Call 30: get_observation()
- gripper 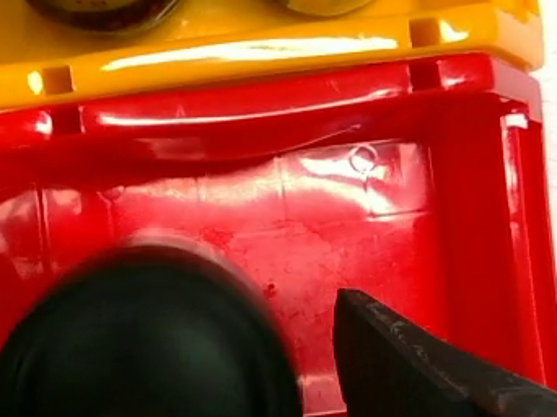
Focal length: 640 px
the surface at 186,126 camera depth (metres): 0.158
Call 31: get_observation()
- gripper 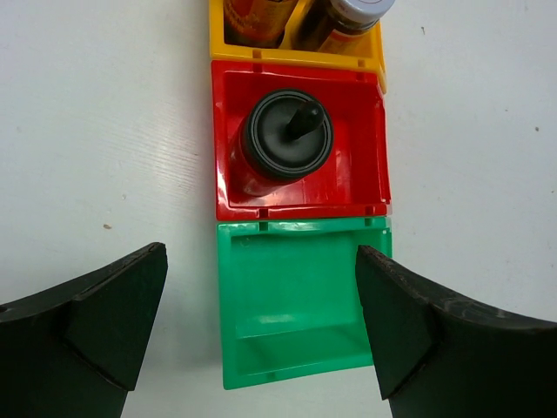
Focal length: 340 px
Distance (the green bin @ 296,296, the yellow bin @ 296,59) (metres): 0.216
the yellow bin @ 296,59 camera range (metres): 0.265
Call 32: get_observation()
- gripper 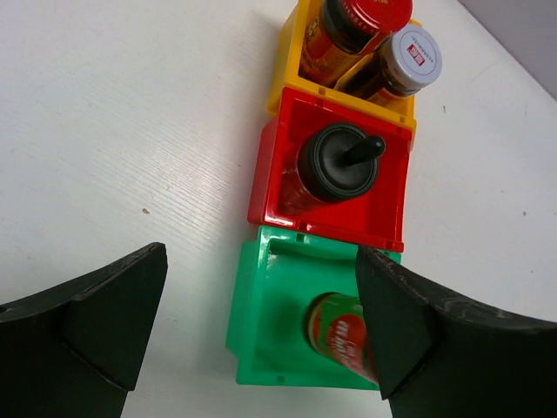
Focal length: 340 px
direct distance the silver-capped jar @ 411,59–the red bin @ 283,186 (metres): 0.170
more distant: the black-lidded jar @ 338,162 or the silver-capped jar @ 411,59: silver-capped jar
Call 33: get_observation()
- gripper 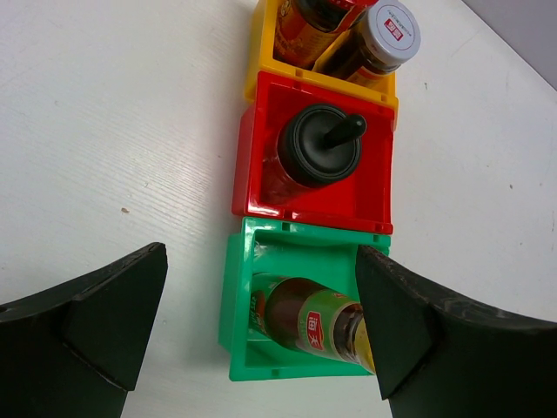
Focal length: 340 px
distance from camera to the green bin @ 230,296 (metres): 0.281
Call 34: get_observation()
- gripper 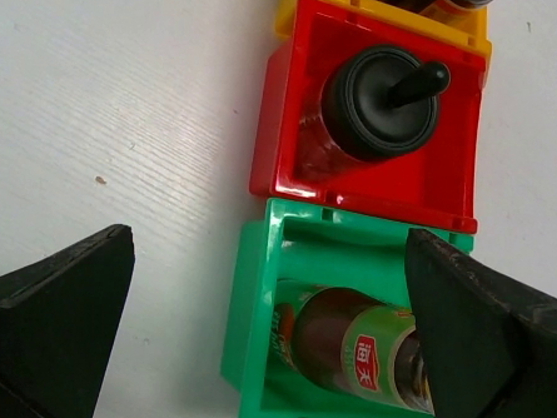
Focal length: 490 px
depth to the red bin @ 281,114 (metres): 0.272
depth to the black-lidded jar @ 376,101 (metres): 0.253
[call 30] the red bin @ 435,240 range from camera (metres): 0.242
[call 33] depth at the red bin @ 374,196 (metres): 0.367
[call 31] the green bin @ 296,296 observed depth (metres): 0.341
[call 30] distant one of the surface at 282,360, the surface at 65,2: surface at 65,2
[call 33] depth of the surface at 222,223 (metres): 0.332
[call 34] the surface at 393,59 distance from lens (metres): 0.257
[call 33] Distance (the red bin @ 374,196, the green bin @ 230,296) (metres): 0.188
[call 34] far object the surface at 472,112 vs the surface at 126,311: surface at 472,112
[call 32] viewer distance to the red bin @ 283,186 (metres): 0.297
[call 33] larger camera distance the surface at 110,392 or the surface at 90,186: surface at 90,186
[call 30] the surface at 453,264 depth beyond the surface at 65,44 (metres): 0.034
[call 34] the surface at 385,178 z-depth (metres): 0.381
